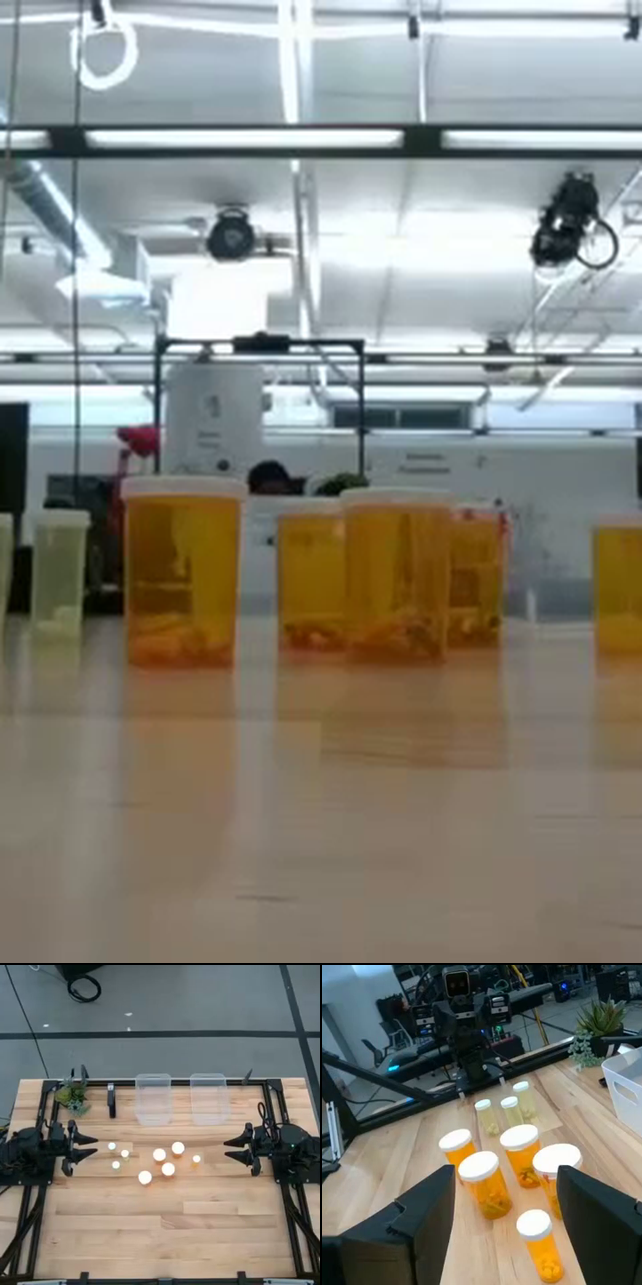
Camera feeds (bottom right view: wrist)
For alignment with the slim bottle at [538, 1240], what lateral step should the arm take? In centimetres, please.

right: 3.1

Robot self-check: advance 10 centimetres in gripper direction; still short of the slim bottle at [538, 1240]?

no

